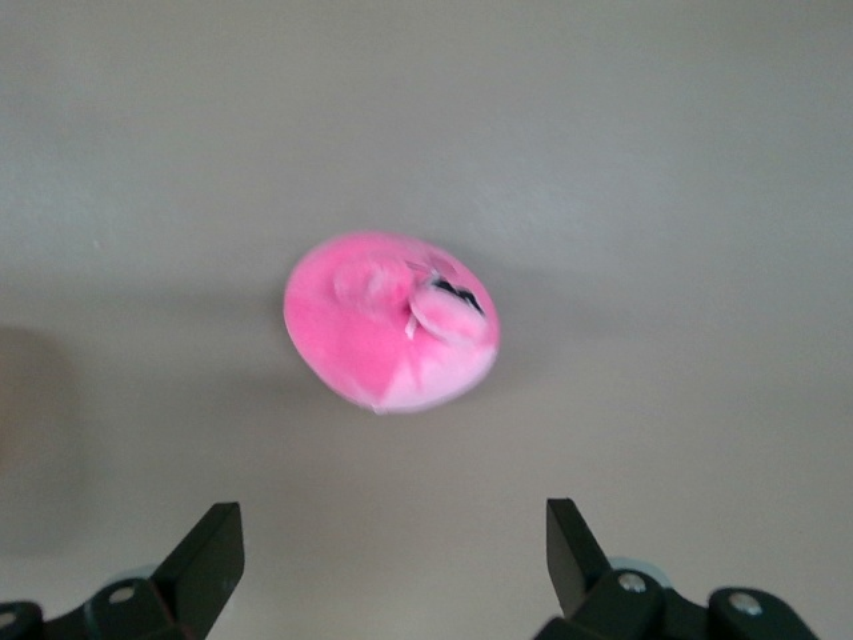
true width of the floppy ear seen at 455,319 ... 4 centimeters.
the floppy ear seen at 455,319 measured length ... 6 centimeters.
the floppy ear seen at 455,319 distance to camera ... 37 centimeters.
